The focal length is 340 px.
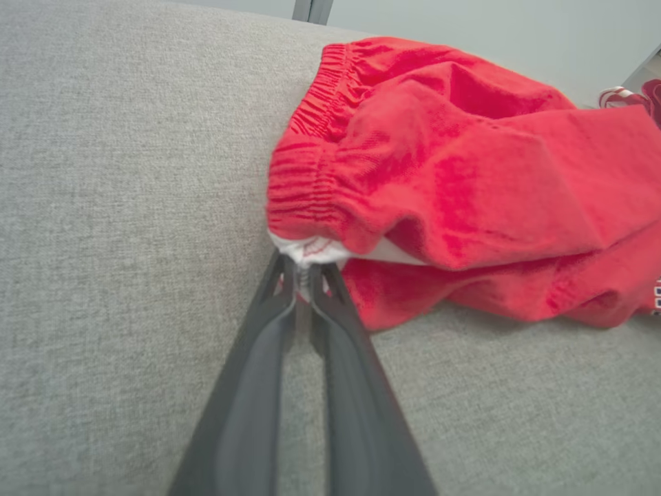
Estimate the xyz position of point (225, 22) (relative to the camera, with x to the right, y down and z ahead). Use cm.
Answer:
(-8.7, -18.8, 26.1)

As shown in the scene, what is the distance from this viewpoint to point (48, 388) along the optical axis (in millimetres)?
89

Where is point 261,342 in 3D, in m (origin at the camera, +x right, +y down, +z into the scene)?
(-0.014, 0.019, 0.068)

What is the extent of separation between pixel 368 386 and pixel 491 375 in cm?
10.6

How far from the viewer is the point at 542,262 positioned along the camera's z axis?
0.143m

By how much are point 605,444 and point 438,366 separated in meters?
0.086

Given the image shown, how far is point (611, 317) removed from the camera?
6.84 inches

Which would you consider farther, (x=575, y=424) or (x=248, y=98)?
(x=248, y=98)

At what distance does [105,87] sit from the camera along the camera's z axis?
163mm

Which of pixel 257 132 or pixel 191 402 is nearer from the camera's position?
pixel 191 402

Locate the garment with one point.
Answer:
(442, 179)

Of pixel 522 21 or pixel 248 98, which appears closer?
pixel 248 98

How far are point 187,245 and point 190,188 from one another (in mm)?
31

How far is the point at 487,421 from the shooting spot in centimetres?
13.7

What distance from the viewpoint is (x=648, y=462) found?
16.1cm

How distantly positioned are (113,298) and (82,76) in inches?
5.50

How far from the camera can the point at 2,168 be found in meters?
0.118

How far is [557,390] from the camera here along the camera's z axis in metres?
0.156
